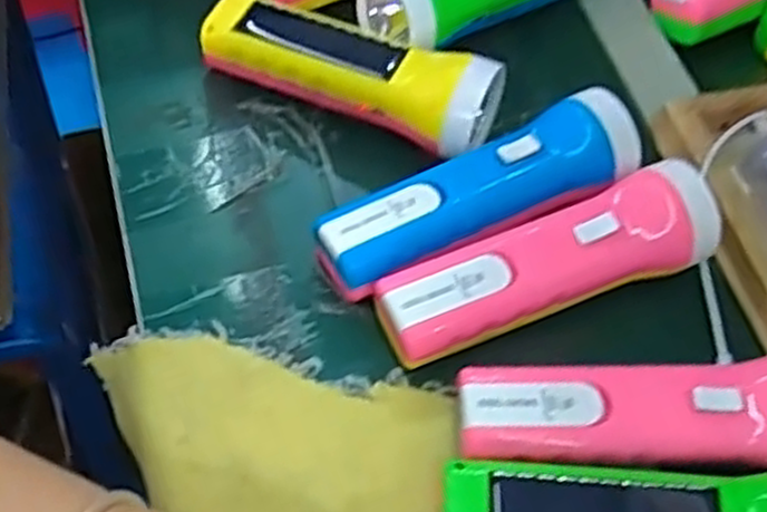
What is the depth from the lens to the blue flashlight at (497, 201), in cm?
42.8
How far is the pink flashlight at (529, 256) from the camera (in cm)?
41.1
